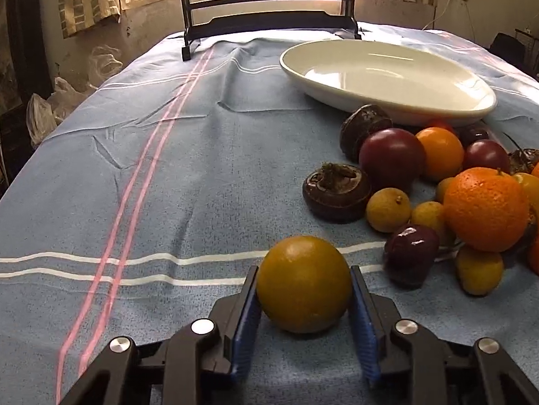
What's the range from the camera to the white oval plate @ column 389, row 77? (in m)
0.32 m
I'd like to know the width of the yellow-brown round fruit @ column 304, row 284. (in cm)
4 cm
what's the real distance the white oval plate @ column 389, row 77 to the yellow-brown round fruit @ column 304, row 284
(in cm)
32 cm
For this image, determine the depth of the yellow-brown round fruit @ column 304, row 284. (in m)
0.09 m
